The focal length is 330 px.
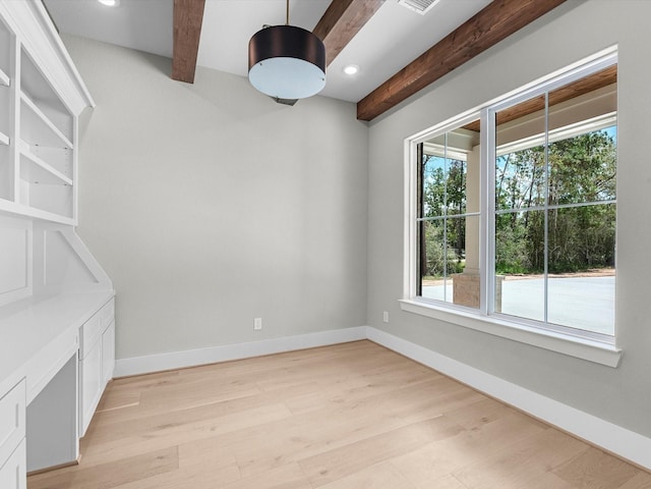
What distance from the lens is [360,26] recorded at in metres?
2.40

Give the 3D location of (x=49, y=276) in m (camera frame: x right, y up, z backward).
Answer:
(-2.15, -0.25, -2.55)

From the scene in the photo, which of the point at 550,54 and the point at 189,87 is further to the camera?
the point at 189,87

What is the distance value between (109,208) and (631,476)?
401 cm

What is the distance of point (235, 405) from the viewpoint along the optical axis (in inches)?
97.0

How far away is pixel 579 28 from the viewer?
2.06 meters

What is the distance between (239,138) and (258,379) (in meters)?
2.37

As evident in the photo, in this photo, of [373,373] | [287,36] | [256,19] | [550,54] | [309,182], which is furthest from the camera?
[309,182]

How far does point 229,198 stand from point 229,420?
2.03 m

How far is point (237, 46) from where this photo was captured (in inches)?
115

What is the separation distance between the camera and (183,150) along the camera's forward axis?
3.16m

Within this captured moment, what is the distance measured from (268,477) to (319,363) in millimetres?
1621

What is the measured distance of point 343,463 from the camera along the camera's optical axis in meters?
1.83

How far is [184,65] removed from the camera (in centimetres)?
287

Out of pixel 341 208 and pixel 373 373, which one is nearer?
pixel 373 373

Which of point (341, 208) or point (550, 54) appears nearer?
point (550, 54)

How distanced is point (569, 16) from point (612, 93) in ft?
1.85

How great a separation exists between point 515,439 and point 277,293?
2416 mm

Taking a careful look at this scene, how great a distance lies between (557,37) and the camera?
2164mm

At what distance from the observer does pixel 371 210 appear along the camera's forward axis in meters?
4.11

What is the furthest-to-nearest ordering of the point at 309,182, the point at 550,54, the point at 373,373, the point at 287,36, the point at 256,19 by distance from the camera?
the point at 309,182, the point at 373,373, the point at 256,19, the point at 550,54, the point at 287,36

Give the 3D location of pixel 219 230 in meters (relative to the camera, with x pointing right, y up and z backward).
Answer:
(-1.07, 0.14, -3.31)

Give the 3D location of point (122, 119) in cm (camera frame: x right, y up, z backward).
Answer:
(-181, 111, -293)
